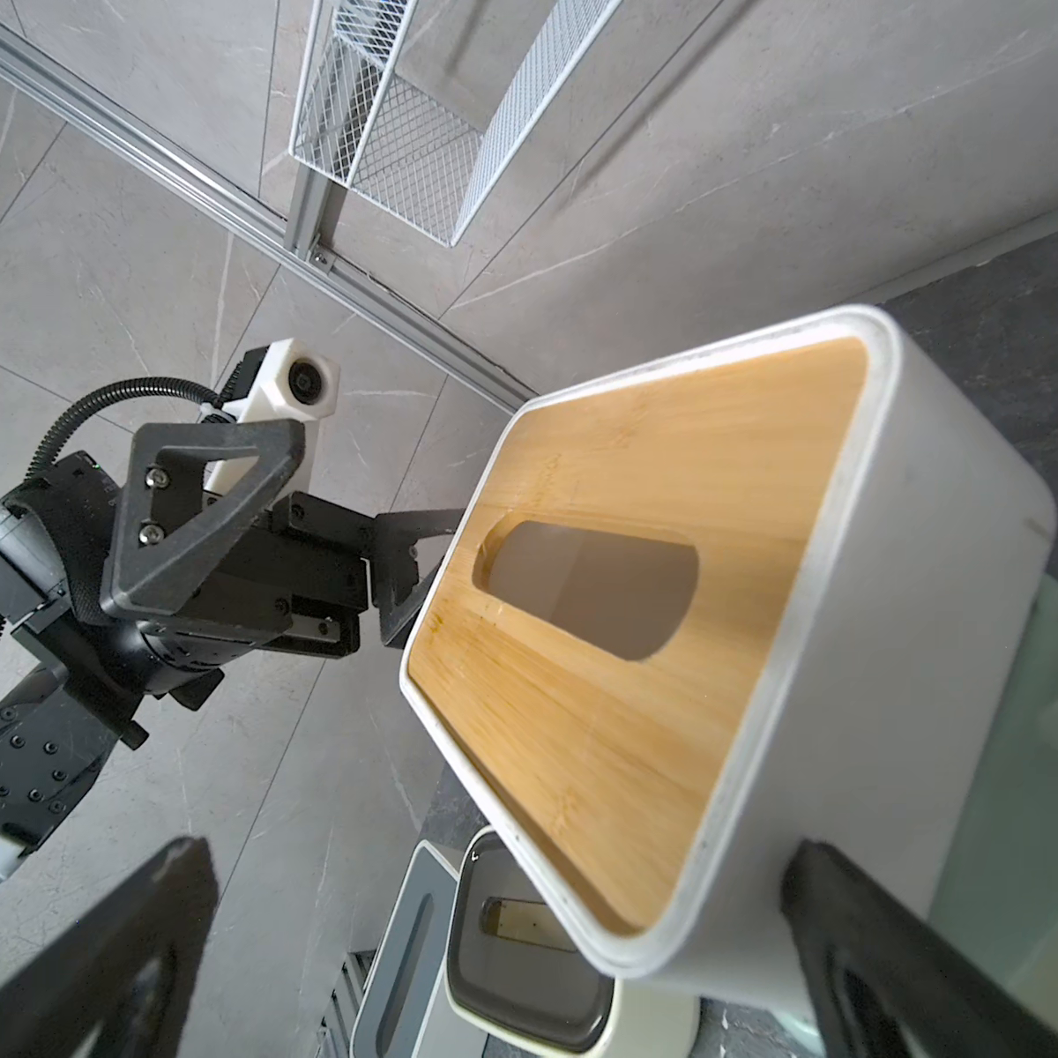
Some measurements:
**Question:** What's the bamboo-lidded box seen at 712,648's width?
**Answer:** I'd put it at 116 mm.

